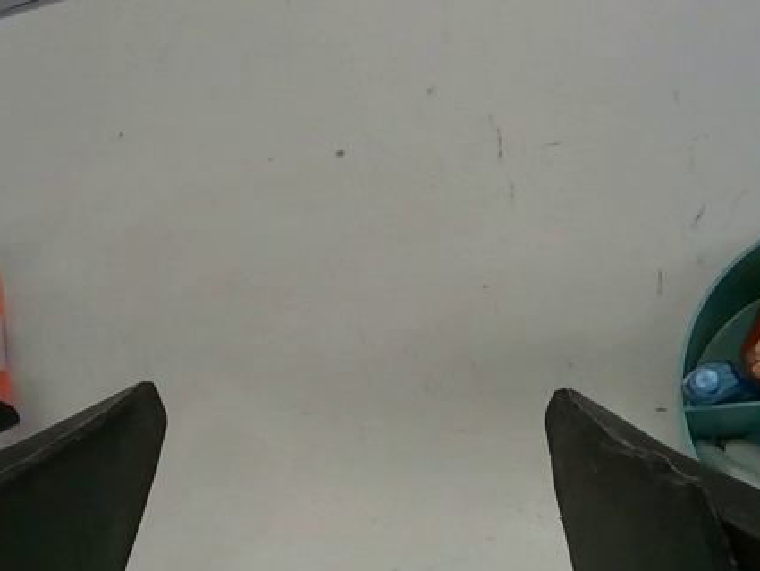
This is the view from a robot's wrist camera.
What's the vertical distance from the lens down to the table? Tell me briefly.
The camera is at 380 mm.
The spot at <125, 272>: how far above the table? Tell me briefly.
Its height is 0 mm.
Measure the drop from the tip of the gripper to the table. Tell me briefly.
I'd estimate 245 mm.
